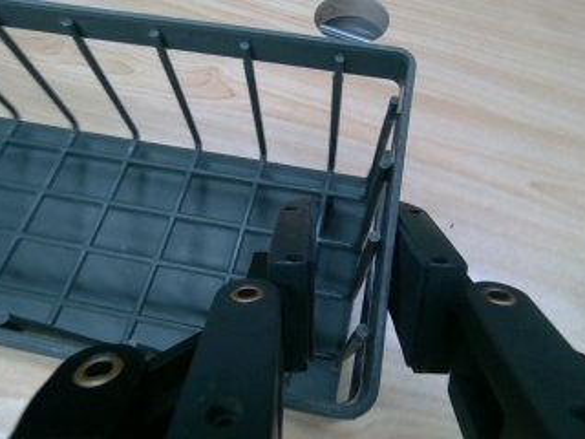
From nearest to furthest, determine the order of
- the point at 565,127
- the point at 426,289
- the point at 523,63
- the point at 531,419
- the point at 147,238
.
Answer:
the point at 531,419 → the point at 426,289 → the point at 147,238 → the point at 565,127 → the point at 523,63

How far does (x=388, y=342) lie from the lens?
172mm

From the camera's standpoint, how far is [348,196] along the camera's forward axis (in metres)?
0.188

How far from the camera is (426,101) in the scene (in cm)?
22.8

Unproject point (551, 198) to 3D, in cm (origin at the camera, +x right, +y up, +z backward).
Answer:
(13.5, 1.1, -19.8)

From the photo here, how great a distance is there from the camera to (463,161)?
0.210 m

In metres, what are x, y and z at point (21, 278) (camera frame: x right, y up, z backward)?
(-0.117, -0.026, -0.178)

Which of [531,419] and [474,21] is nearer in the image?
[531,419]

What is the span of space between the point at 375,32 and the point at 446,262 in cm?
23.1

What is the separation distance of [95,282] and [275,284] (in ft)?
0.423

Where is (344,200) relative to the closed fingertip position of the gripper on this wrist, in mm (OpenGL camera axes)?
(9, 16, -76)

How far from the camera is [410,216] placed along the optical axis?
9.3 cm

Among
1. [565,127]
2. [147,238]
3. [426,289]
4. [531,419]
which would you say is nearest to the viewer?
[531,419]

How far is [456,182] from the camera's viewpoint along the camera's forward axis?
205mm

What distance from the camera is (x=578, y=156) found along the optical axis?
209 millimetres

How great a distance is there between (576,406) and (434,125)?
196mm

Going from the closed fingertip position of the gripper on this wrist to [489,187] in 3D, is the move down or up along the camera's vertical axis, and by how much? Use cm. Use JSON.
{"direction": "up", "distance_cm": 2.3}

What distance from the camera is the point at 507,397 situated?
53 millimetres

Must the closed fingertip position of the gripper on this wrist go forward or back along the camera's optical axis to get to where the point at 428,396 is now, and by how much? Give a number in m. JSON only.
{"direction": "forward", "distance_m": 0.051}

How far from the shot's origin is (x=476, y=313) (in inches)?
2.61

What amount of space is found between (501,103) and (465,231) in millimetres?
89

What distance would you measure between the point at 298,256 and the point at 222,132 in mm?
161

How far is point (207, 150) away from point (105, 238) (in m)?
0.069

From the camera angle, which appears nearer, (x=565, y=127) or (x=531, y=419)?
(x=531, y=419)

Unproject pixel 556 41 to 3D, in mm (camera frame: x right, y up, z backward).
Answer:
(171, 116, -246)

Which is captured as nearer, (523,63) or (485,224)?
(485,224)

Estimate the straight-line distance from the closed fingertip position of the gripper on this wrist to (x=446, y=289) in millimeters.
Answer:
41
